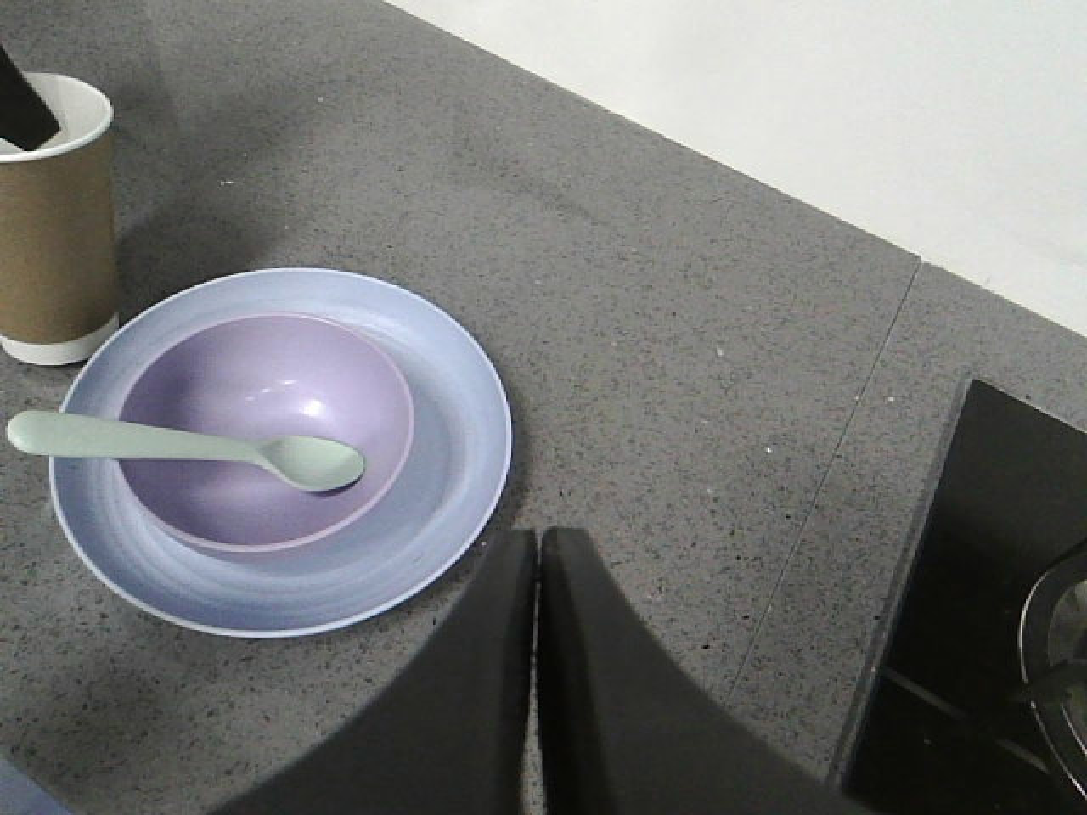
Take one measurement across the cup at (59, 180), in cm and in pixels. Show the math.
True size ≈ 14.4 cm
Edges: (59, 75), (59, 364)
Apparent size = 364 − 75 = 289 px
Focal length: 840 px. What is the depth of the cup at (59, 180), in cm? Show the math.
Distance = focal length × true size / apparent size = 840 × 14.4 / 289 = 41.9 cm
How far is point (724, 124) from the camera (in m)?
0.644
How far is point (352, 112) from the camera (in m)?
0.632
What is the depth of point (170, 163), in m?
0.563
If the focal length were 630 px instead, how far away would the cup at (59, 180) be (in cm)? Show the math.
Distance = focal length × true size / apparent size = 630 × 14.4 / 289 = 31.4 cm
